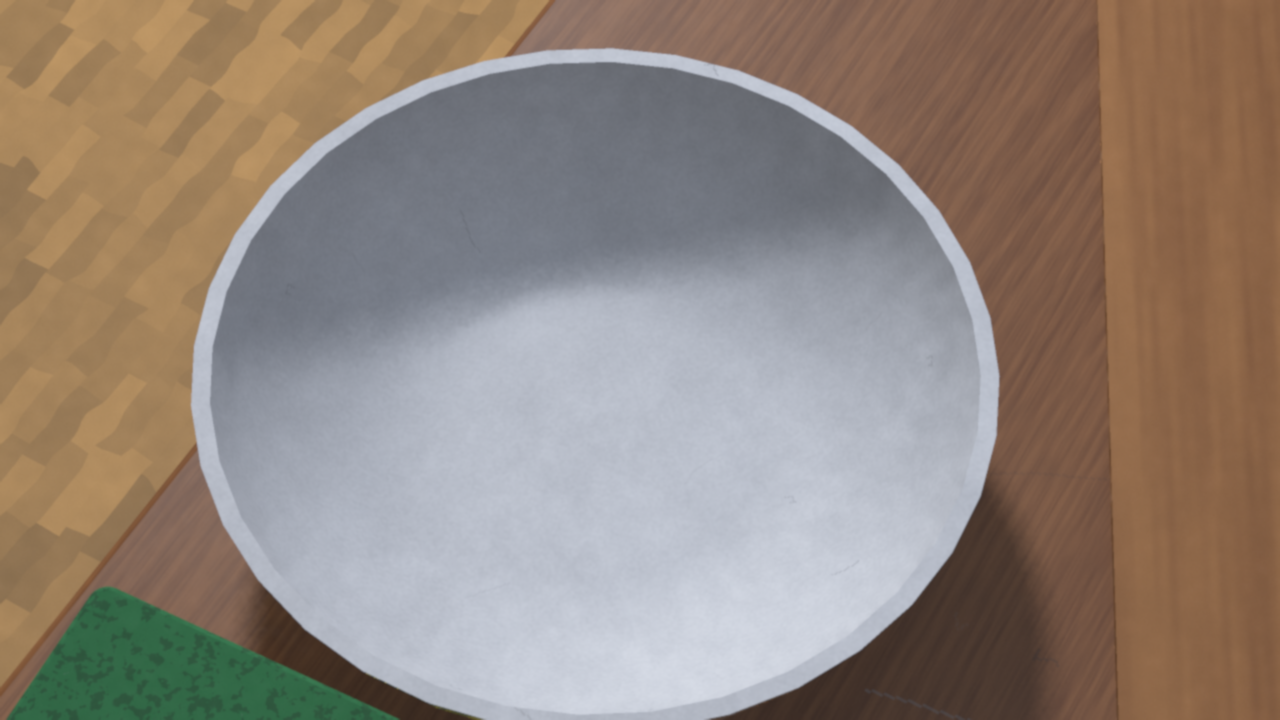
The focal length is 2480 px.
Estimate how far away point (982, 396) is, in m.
0.402
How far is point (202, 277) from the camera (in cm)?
137.2
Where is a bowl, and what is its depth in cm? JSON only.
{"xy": [595, 389], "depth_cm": 43.4}
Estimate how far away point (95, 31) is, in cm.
146.4
